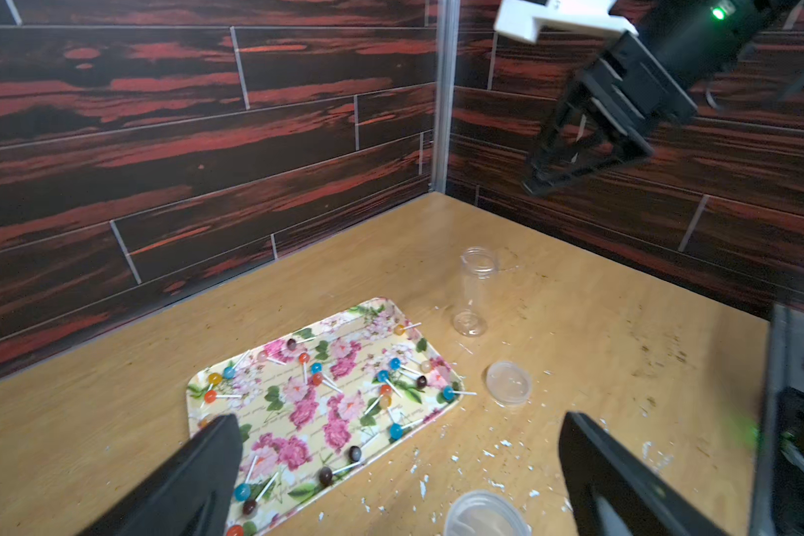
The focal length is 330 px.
how far between the flowered tray seen at (304, 423) and the jar seen at (478, 260)
29.1 cm.
To pick up the lid seen at (508, 380), how wide is it across?
5.9 cm.
Tell me how far into the scene the flowered tray sits, measured from the camera.
38.1 cm.
